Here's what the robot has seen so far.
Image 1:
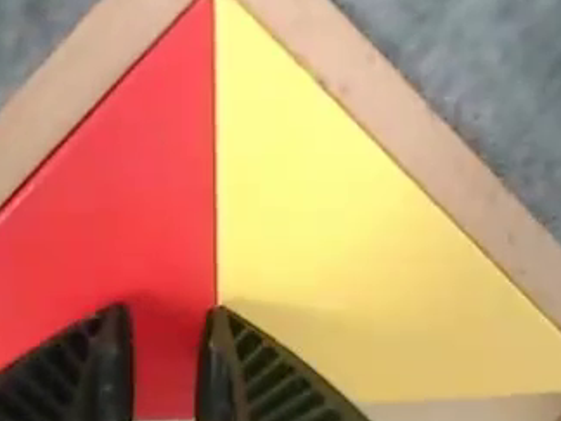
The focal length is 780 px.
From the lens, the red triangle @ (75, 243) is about 0.119 m away.
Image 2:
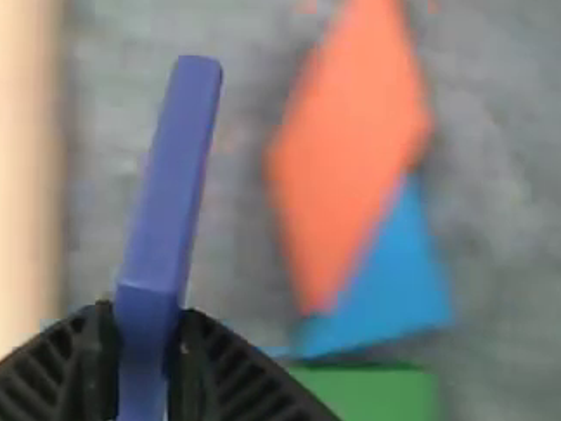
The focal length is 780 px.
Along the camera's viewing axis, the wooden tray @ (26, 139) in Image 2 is 0.159 m out.
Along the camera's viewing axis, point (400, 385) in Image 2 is 0.172 m out.
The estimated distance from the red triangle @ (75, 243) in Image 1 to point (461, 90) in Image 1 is 0.070 m.
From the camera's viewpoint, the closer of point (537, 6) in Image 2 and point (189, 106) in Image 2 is point (189, 106) in Image 2.
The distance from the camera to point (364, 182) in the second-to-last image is 0.127 m.
